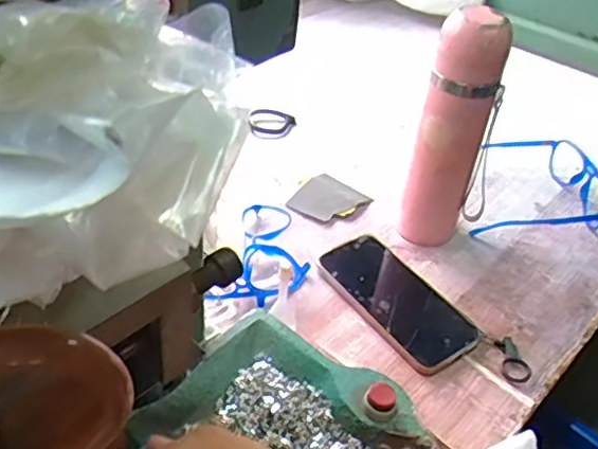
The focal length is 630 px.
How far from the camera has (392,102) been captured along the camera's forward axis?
1228mm

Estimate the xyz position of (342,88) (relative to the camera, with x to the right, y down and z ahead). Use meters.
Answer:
(0.090, -0.281, 1.304)

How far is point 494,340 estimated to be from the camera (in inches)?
23.09

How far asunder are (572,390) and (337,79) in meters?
0.876

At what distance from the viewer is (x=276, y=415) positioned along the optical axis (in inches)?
17.06

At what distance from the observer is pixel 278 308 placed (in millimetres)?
531

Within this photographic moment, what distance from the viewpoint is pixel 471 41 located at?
1.769 ft

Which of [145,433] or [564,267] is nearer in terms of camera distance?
[145,433]

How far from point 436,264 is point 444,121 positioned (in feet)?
0.518

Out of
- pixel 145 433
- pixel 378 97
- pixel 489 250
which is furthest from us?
pixel 378 97

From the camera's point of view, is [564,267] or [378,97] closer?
[564,267]

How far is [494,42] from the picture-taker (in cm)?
52.9

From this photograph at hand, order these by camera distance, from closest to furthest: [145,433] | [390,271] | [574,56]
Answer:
[145,433] → [390,271] → [574,56]

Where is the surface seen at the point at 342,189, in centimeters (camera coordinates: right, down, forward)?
(5.0, -4.1, 73.3)

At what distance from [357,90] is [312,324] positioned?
0.797 meters

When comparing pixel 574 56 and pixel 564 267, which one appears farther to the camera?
pixel 574 56

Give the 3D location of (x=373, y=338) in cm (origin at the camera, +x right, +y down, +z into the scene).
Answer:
(6.7, 10.3, 57.2)

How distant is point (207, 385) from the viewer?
44.7 cm

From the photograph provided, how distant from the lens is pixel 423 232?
0.675m

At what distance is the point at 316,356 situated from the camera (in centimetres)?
46.6

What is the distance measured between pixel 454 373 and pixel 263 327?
0.184m

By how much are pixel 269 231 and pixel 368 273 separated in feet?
0.379

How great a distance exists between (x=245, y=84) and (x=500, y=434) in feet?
3.488
